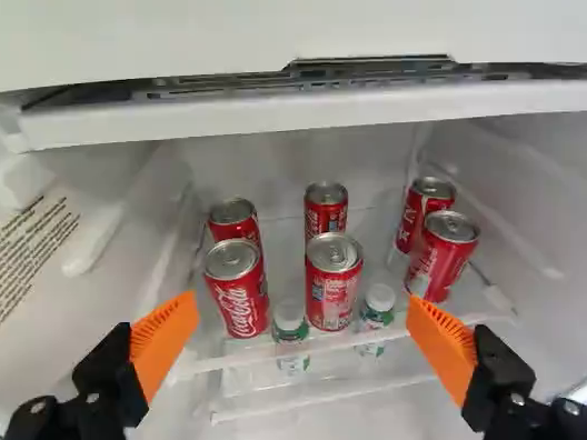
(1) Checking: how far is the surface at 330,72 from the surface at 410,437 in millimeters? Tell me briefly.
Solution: Estimated: 654 millimetres.
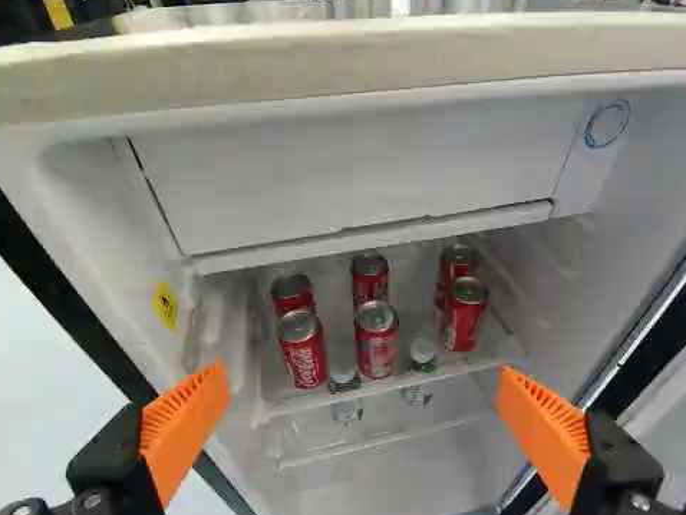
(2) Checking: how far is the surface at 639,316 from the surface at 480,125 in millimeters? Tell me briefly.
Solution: Estimated: 241 millimetres.
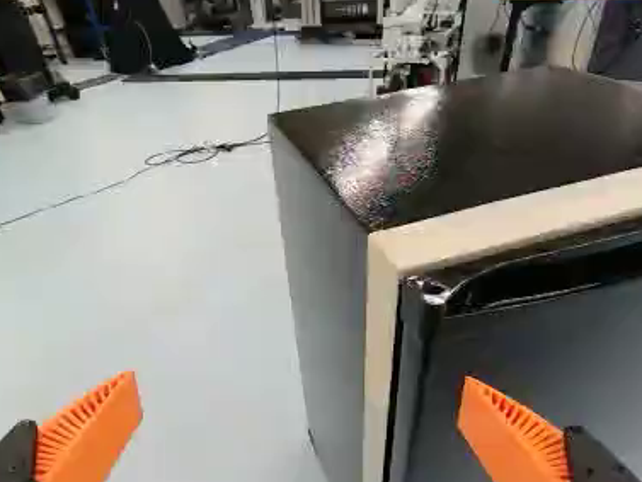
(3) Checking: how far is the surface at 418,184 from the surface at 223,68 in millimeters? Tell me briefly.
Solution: Estimated: 5033 millimetres.
